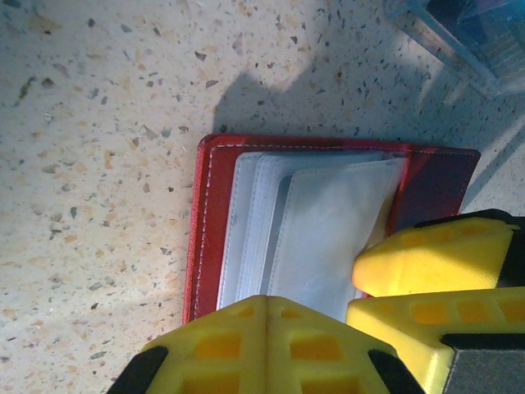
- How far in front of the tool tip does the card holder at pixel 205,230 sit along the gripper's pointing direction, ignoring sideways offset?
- 0.016 meters
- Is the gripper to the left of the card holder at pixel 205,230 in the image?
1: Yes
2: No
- 2: No
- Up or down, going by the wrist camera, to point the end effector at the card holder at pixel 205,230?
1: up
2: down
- 1: up
